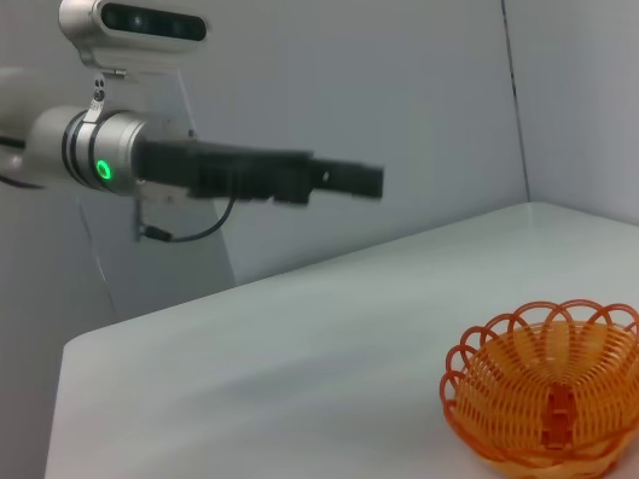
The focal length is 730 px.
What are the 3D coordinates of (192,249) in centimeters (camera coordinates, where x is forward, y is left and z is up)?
(116.0, 20.0, -1.5)

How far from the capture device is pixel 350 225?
2.933 ft

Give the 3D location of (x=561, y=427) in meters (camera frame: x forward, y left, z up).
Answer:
(0.418, -0.139, -0.109)

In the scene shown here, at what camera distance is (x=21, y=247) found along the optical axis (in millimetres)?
1112

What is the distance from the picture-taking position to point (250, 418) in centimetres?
53.0

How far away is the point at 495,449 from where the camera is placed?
374 mm

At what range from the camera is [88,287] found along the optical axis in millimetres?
1149

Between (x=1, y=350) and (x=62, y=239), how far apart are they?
197 mm

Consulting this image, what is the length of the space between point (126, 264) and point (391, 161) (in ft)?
1.601

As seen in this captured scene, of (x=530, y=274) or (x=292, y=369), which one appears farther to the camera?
(x=530, y=274)

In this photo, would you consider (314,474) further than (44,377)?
No

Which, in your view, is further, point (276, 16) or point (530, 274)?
point (276, 16)

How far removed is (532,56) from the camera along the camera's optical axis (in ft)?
2.802

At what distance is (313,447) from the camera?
47.3 cm

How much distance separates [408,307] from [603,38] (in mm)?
334

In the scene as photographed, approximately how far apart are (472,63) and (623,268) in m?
0.350

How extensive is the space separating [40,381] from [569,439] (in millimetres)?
957

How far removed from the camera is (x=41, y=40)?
104.5cm

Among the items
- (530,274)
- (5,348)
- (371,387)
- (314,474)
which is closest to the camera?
(314,474)

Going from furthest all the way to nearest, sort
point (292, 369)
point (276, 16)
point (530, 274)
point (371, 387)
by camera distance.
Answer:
1. point (276, 16)
2. point (530, 274)
3. point (292, 369)
4. point (371, 387)

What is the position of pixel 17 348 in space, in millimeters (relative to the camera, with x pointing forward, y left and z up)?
(1145, 464, -168)

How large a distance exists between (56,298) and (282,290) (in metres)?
0.498

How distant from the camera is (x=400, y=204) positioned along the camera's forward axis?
90.3 centimetres
